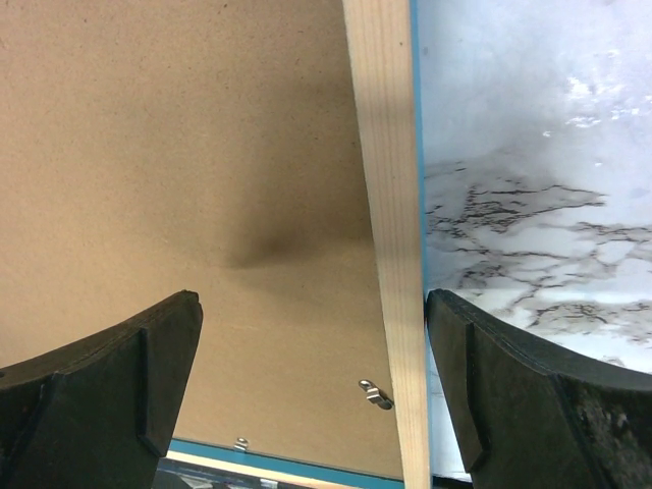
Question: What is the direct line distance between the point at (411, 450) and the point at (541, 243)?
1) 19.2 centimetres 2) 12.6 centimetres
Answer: 2

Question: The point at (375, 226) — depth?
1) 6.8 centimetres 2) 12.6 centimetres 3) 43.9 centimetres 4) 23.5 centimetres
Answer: 2

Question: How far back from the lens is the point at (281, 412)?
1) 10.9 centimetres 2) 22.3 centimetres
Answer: 2

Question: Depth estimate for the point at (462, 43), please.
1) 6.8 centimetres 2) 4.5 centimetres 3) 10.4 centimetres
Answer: 3

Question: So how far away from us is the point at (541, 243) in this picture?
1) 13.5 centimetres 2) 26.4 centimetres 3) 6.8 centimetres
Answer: 1

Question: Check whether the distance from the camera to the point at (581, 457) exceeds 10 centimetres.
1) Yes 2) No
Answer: 2

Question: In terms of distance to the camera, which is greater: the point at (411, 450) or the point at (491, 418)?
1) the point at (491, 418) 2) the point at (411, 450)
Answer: 2

